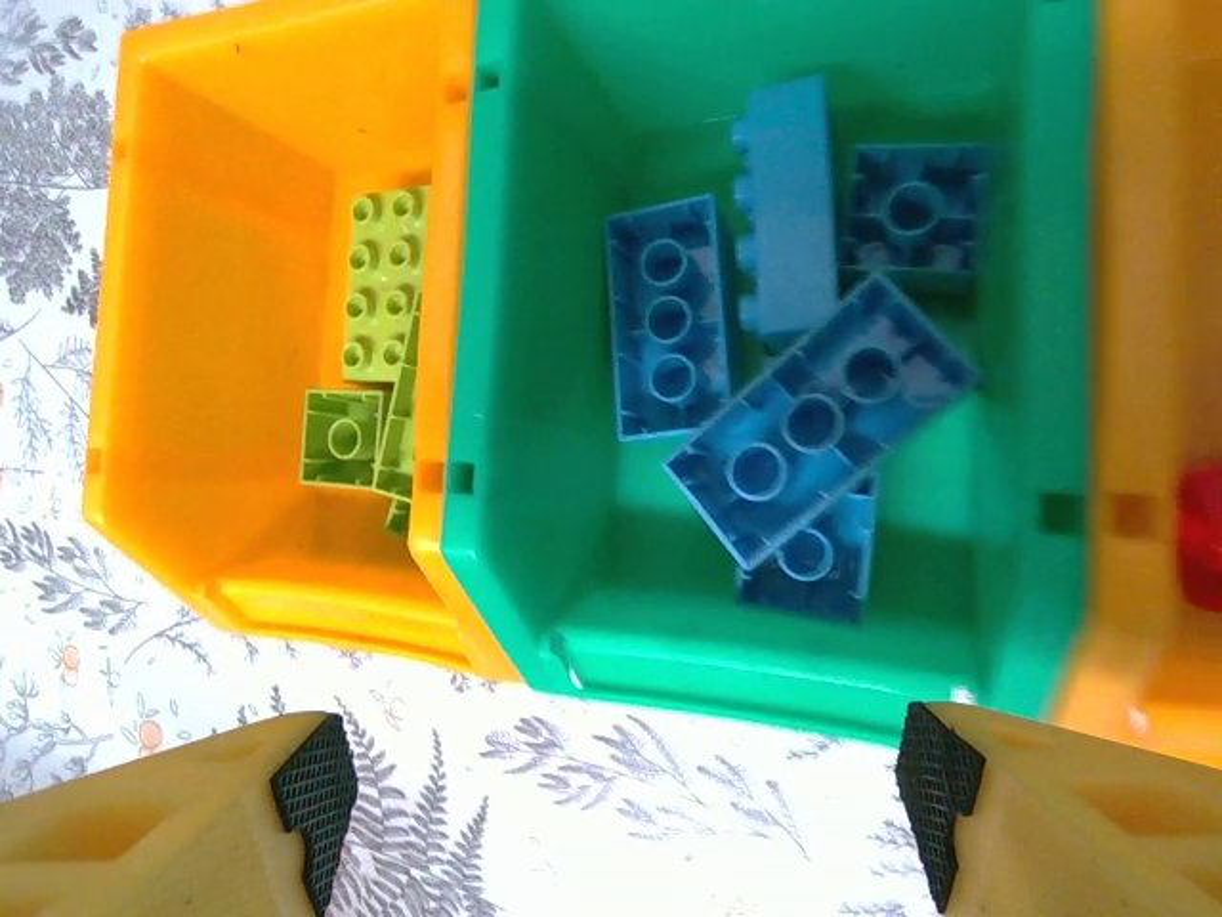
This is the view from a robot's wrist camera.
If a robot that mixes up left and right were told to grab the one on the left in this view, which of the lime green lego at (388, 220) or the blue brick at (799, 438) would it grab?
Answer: the blue brick
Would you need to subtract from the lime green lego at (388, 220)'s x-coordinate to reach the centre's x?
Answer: no
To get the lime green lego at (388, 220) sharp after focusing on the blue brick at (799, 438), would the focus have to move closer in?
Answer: no
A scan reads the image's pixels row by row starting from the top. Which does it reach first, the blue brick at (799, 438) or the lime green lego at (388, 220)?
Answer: the lime green lego
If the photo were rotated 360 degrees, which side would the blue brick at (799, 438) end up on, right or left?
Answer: right
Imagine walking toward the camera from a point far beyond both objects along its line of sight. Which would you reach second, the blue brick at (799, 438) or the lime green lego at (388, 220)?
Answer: the blue brick
